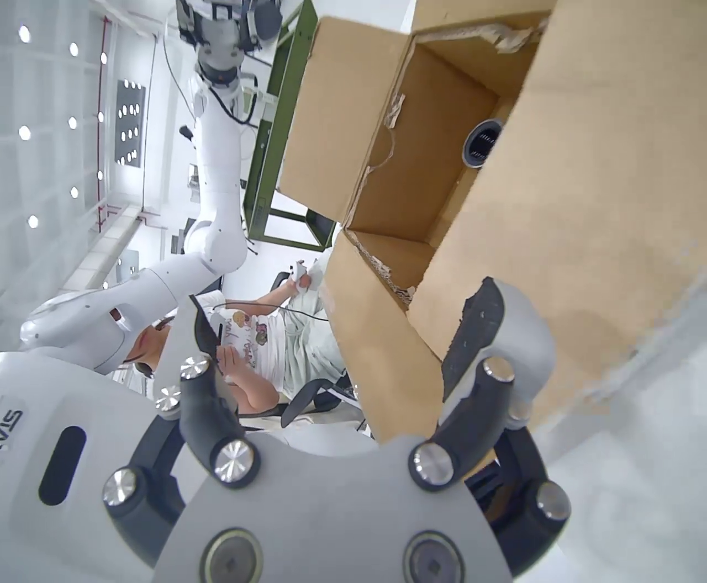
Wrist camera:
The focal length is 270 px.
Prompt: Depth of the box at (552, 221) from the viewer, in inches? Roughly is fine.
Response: That's 5 inches.

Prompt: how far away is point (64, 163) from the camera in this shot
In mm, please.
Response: About 4576 millimetres.

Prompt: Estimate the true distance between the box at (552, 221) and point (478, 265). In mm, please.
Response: Approximately 49 millimetres.

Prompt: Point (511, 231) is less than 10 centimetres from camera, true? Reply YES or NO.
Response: NO

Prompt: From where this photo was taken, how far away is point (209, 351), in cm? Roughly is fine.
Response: About 9 centimetres.

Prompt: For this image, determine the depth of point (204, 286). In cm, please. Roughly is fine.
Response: About 53 centimetres.

